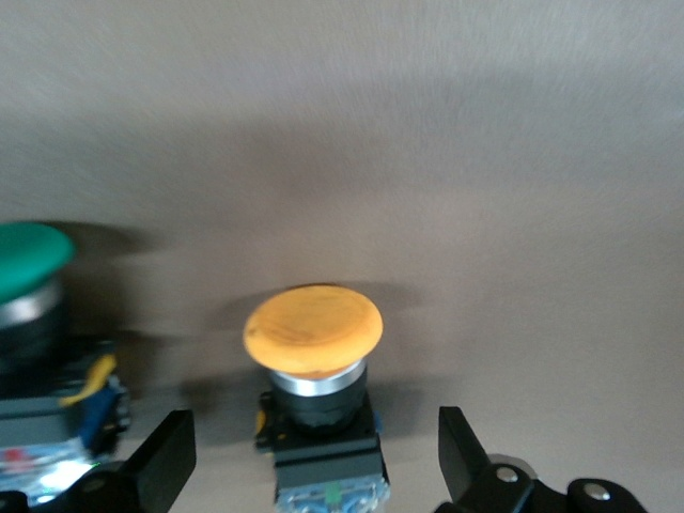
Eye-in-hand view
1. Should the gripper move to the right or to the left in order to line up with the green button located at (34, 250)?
Left.
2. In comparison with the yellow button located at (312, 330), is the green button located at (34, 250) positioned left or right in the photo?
Left.
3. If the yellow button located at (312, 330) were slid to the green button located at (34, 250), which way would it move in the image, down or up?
Up.
